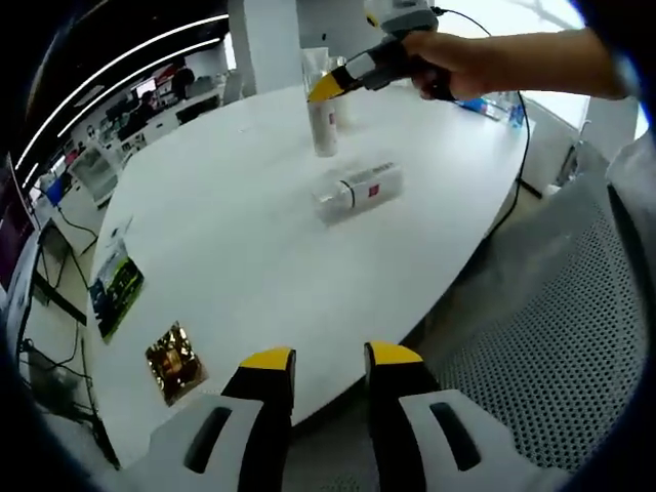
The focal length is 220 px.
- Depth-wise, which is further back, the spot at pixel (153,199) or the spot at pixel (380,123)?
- the spot at pixel (380,123)
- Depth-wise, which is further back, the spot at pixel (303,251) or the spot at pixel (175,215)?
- the spot at pixel (175,215)
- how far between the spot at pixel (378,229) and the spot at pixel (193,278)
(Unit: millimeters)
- 206 mm
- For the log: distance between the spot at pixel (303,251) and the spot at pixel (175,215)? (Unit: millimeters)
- 224 mm
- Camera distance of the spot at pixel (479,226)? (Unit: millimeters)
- 223 mm
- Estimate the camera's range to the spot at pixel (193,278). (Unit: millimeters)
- 196 mm
